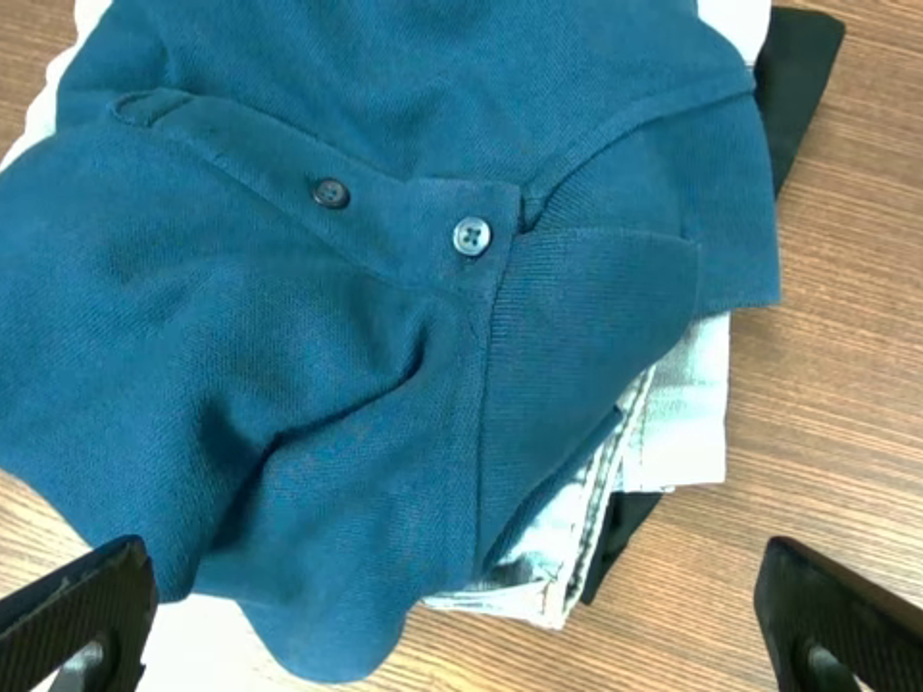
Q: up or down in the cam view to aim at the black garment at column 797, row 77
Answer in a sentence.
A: To line up on the black garment at column 797, row 77, the camera view shows the gripper should go up.
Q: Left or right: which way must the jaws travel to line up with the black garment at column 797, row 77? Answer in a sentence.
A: To reach the black garment at column 797, row 77, the hand has to go right.
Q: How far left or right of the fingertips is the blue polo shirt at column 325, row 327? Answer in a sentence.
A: With respect to the gripper tips, the lateral displacement of the blue polo shirt at column 325, row 327 is 36 mm left.
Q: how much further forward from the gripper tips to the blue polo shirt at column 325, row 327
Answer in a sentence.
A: Along the tool axis, the blue polo shirt at column 325, row 327 sits beyond the tool tip by 84 mm.
